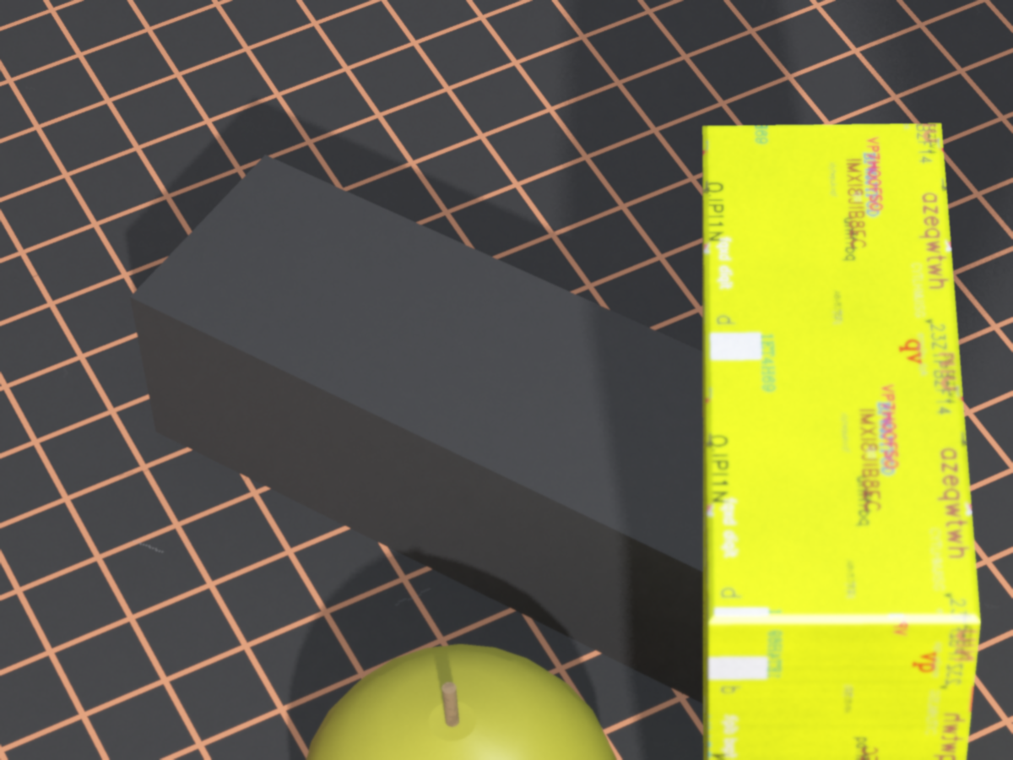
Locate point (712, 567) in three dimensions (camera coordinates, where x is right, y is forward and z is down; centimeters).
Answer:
(3.0, 47.8, 2.7)

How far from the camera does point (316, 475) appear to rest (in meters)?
0.690

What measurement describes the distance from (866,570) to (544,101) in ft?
1.041

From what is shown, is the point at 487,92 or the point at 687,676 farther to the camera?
the point at 487,92

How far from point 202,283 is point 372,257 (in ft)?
0.116

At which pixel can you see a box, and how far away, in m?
(833, 449), 0.491 m

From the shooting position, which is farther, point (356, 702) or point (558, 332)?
point (558, 332)

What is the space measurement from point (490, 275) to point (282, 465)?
6.0 cm

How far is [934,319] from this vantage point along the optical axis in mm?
507

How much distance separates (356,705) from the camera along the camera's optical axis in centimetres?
60.6

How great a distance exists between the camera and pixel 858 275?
0.513 metres

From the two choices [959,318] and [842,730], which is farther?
[959,318]

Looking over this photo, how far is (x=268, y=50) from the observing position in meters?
0.792

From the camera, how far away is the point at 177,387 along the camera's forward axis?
0.698 meters

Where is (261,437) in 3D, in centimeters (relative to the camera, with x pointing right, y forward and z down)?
(-5.1, 69.2, 1.2)

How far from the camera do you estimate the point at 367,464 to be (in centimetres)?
67.5

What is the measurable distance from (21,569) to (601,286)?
14.3 cm

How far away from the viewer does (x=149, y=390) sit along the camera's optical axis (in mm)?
706
